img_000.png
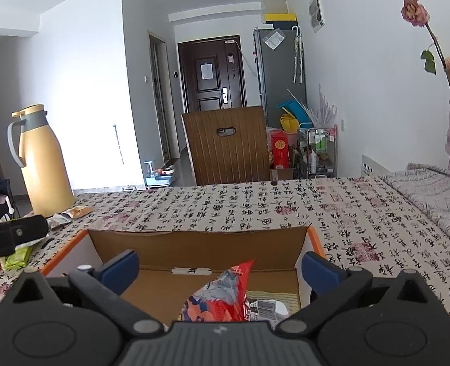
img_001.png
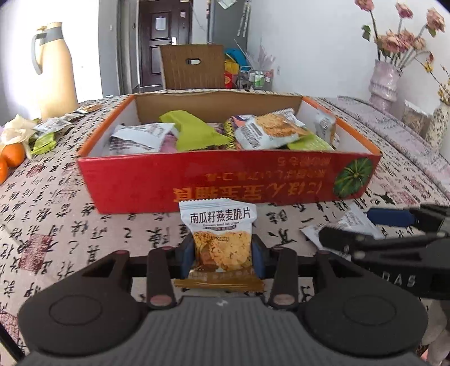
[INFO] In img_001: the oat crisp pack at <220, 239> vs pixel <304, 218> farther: pixel <304, 218>
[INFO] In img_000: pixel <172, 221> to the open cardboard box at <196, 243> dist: 0.19 m
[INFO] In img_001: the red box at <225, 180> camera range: 0.19 m
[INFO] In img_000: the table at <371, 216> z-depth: 0.42 m
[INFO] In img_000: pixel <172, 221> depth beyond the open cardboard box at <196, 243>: 0.17 m
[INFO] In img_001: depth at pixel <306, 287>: 0.15 m
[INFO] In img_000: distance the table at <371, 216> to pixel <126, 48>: 2.86 m
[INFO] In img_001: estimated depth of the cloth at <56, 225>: 0.17 m
